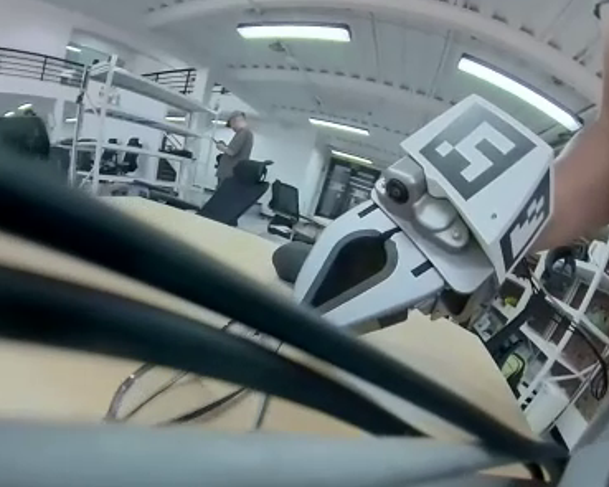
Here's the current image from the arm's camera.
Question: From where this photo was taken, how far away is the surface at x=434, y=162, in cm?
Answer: 15.4 cm

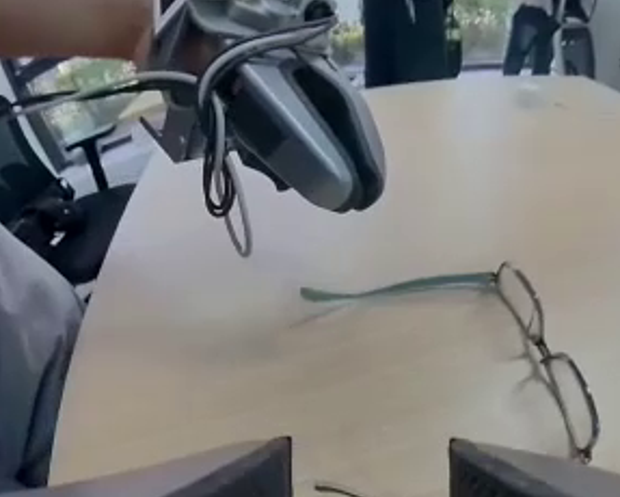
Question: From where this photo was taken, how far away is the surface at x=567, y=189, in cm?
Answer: 28.9 cm

